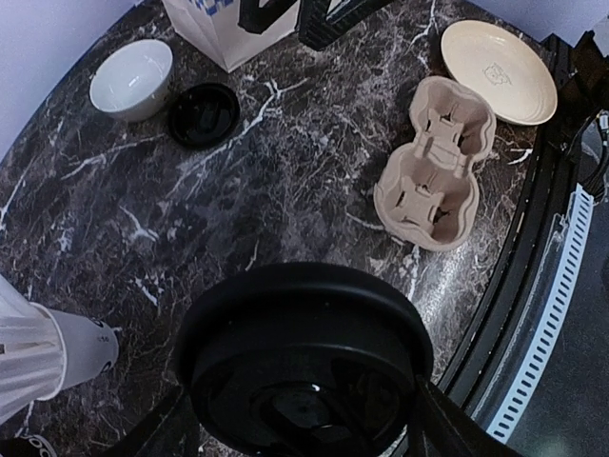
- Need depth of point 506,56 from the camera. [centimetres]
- Approximately 39.5 centimetres.
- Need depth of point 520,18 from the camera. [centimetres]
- Approximately 45.2 centimetres.
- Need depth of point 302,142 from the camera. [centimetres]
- Approximately 36.8 centimetres.
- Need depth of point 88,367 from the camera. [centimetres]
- Approximately 24.7 centimetres.
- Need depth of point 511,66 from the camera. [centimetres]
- Approximately 39.1 centimetres.
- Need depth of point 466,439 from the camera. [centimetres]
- Approximately 5.7 centimetres.
